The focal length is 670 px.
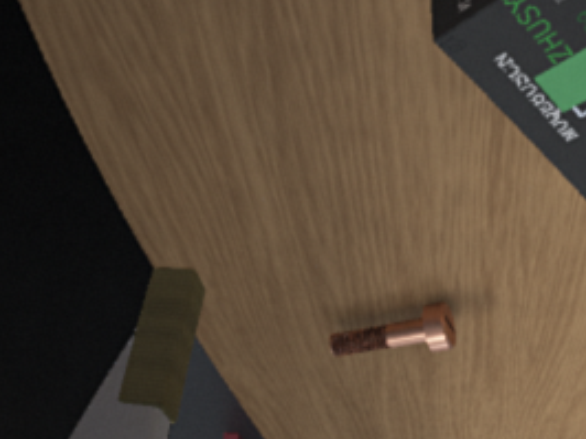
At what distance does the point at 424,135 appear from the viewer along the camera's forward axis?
1.225ft

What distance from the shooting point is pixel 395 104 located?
35.8cm

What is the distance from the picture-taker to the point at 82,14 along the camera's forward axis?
0.333 meters

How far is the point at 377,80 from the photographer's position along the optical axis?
0.346 metres

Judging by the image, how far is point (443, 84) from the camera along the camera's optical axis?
1.124 ft

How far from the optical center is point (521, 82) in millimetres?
267

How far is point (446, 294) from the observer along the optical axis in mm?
500

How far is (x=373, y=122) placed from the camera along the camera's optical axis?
0.370 m

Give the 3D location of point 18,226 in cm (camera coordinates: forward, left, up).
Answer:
(68.0, 29.7, -0.9)

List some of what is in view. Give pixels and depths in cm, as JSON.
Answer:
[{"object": "bolt", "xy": [402, 334], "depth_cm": 50.5}, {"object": "box", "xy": [573, 49], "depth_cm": 24.9}]
